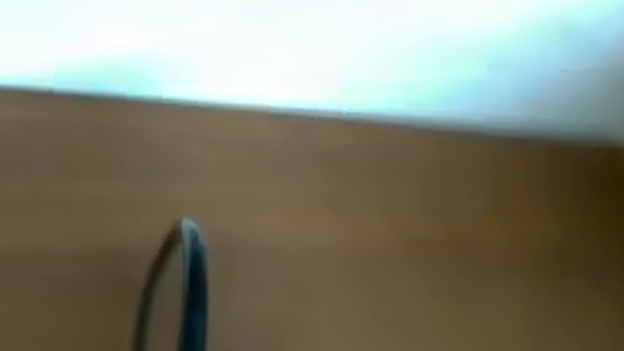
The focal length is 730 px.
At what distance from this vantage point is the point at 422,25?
0.712 metres

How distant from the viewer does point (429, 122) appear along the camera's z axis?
0.909 meters

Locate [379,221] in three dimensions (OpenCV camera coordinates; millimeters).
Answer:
(68, 49, 789)

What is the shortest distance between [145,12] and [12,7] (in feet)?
0.342

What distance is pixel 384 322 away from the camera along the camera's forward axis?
2.402 feet

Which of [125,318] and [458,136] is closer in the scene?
[125,318]

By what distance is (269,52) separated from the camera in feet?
2.246

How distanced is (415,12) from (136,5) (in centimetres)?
26.0

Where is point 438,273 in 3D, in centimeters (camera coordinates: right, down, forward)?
(13.1, 10.5, 80.5)

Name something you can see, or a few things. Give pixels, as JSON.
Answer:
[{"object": "thin black cord", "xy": [194, 298]}]

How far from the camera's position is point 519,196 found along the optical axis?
3.088 feet

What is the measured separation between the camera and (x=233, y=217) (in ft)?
2.252

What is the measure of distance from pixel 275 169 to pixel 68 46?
0.810 ft

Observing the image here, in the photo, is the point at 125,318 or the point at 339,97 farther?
the point at 339,97

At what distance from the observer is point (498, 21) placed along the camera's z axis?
0.745 m

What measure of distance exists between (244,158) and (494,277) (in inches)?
12.67

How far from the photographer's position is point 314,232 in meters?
0.733
